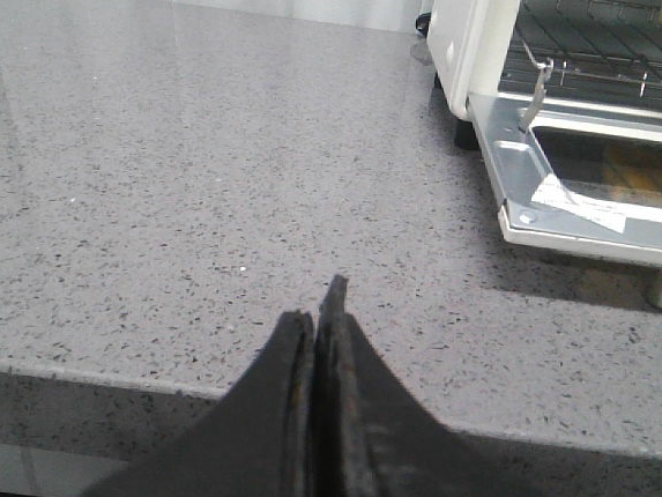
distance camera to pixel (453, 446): 7 cm
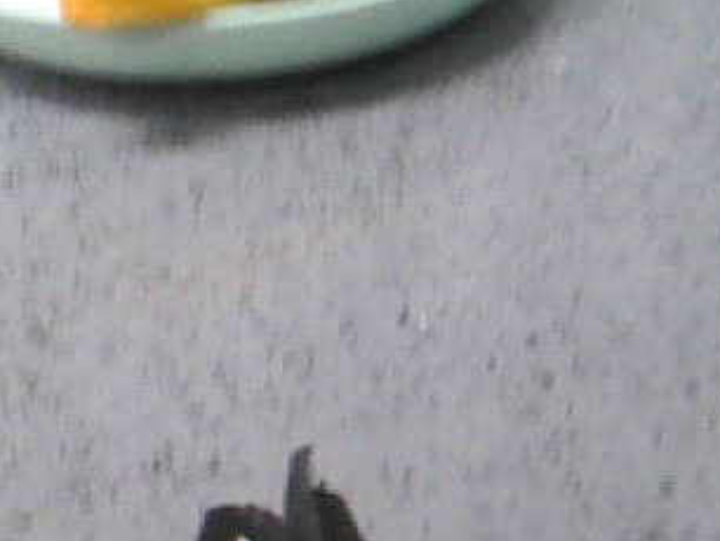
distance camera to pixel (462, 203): 25 cm
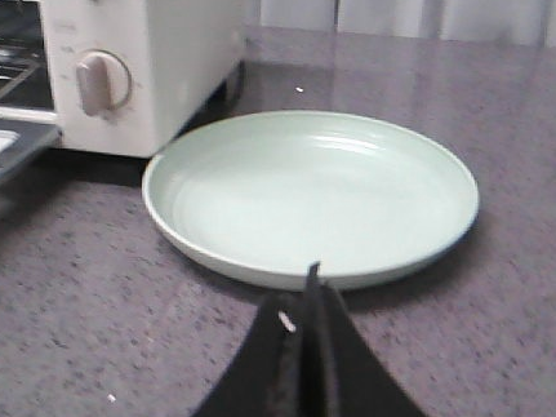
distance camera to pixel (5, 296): 33 cm
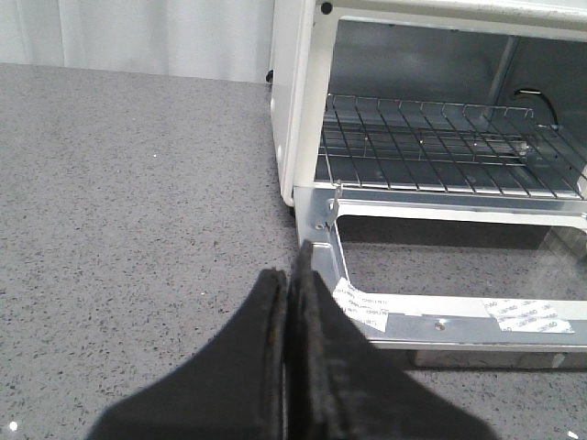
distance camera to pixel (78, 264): 34 cm
